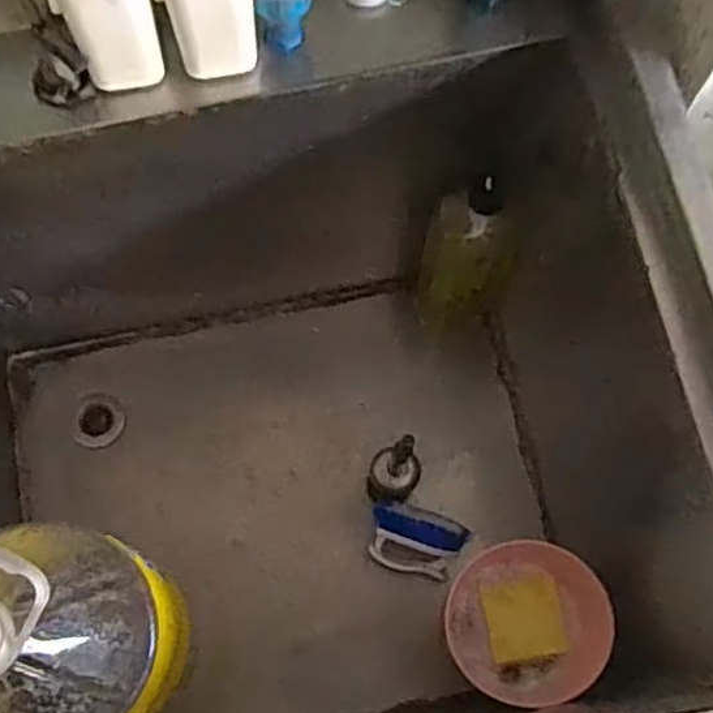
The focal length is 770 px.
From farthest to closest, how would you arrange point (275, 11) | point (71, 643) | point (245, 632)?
1. point (245, 632)
2. point (275, 11)
3. point (71, 643)

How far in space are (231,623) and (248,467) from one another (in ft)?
0.616

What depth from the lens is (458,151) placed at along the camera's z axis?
83.3 cm

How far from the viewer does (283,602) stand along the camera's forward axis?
863 mm

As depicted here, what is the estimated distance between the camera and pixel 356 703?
850mm

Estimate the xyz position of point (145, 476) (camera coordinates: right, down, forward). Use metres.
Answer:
(-0.261, 0.149, 0.925)

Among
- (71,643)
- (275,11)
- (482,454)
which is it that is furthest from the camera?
(482,454)

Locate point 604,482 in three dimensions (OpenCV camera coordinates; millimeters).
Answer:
(274, 145, 871)

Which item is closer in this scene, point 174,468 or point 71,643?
point 71,643

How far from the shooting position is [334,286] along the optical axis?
3.269 ft

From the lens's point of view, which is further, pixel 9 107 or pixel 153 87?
pixel 9 107

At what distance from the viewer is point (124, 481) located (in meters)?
0.924

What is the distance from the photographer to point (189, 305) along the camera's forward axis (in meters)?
1.000

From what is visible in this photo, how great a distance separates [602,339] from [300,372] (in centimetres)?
35.0

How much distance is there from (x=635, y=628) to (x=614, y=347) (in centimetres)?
30.0

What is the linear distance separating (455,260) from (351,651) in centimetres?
47.0

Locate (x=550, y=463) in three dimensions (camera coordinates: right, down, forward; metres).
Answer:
(0.230, 0.132, 0.932)

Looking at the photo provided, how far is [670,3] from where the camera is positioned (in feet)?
2.147

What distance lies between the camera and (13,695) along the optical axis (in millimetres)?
484

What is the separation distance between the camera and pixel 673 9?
65.2 centimetres

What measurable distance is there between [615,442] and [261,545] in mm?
414

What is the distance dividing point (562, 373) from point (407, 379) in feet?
0.606

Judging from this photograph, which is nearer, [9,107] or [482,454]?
[9,107]
